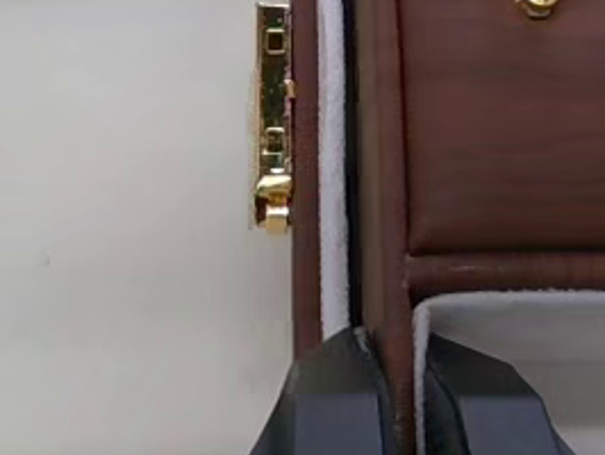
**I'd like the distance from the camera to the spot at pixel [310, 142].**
0.107 m

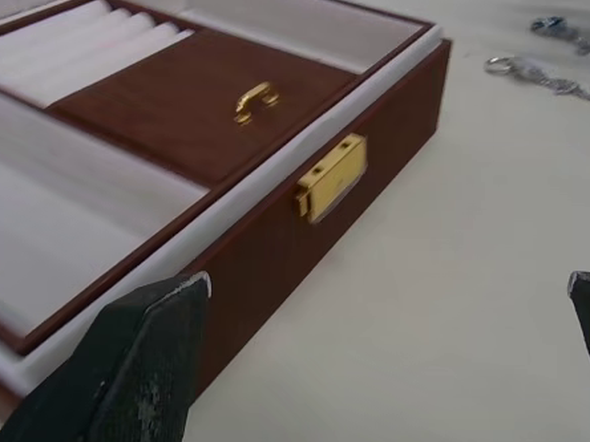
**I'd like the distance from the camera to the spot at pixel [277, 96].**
0.187 m

